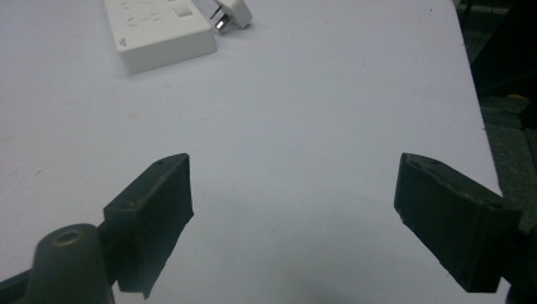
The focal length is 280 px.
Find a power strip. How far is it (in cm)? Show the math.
Pixel: (161, 28)
Opposite edges: (116, 37), (202, 16)
Span in pixels = √((202 - 116)² + (37 - 16)²) = 89 px
Physical span ≈ 8.1 cm
Distance = focal length × physical span / span in pixels = 280 × 8.1 / 89 = 25.5 cm
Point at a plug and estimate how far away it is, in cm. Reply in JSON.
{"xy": [237, 15], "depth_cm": 28.0}
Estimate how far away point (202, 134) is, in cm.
19.9
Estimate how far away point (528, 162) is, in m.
0.952
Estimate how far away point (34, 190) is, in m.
0.172
